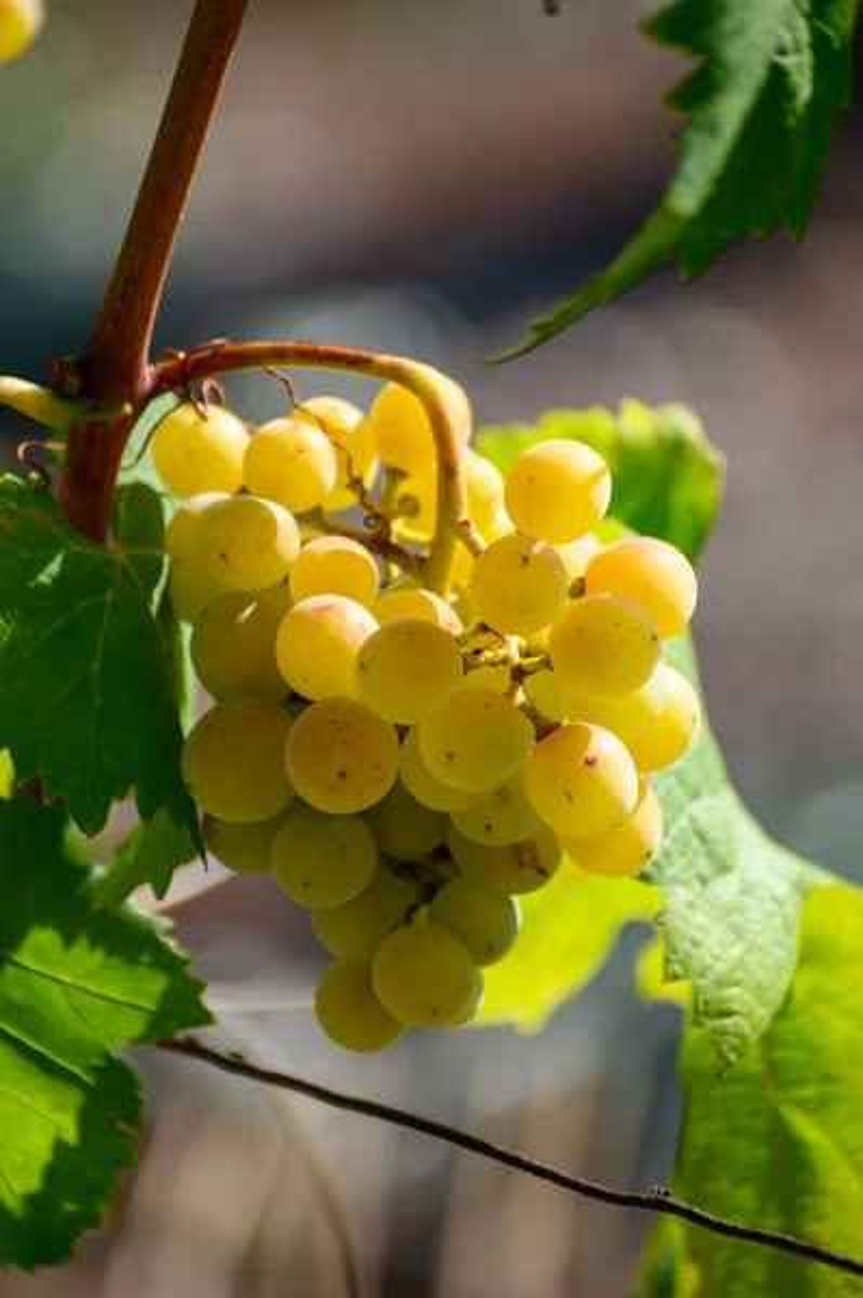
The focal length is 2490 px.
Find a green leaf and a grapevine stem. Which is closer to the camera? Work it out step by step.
Green leaf: pixel (723, 896), depth ~ 43.7 cm
Grapevine stem: pixel (373, 371), depth ~ 38.0 cm
Compare the depths: 38.0 < 43.7
Answer: grapevine stem
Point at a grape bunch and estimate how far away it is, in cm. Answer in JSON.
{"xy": [414, 689], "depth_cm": 35.9}
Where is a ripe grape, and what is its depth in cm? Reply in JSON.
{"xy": [582, 779], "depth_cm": 35.8}
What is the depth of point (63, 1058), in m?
0.408
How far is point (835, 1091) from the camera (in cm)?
46.2
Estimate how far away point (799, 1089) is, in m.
0.464
